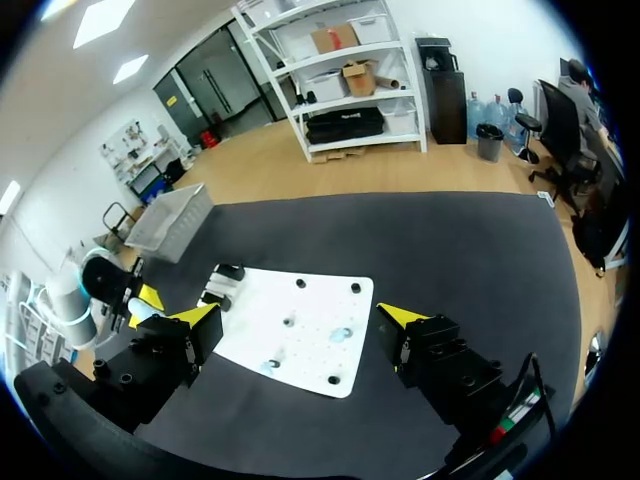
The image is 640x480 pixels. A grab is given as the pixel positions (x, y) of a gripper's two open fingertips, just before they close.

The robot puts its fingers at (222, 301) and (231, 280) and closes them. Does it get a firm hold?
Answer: No

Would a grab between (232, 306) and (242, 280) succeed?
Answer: No

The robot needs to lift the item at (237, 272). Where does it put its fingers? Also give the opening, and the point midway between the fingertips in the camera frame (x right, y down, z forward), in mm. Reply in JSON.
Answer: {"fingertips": [[230, 285], [237, 263]], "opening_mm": 45, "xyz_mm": [-129, 72, 357]}

